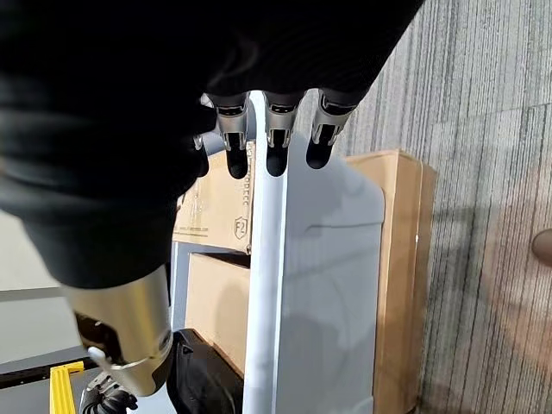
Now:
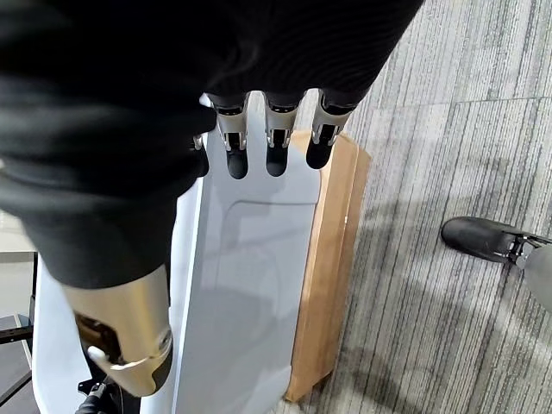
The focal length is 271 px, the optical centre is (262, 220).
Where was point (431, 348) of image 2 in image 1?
[535, 379]
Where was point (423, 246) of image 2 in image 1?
[512, 263]
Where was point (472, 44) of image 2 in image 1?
[537, 45]
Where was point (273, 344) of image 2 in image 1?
[351, 372]
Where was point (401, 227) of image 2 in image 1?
[482, 243]
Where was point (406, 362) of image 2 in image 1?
[505, 397]
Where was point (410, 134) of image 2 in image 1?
[479, 144]
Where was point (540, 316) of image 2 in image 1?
out of view
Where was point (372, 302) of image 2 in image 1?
[456, 328]
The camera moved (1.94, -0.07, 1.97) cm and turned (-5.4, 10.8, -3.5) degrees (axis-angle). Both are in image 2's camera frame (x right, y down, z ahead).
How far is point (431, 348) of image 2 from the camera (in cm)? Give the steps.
In image 1: (535, 379)
Lens distortion: small
With the camera's turn undone = (535, 379) rotated by (5.4, -10.8, 3.5) degrees = (431, 339)
Shift in y = 339 - 348 = -9 px, too small to triangulate
Depth ≈ 48.0 cm
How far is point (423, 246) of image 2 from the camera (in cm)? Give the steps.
In image 1: (512, 263)
Lens distortion: small
With the camera's turn undone = (512, 263) rotated by (5.4, -10.8, 3.5) degrees = (427, 245)
Shift in x = 427 - 423 = 4 px, too small to triangulate
Depth ≈ 49.1 cm
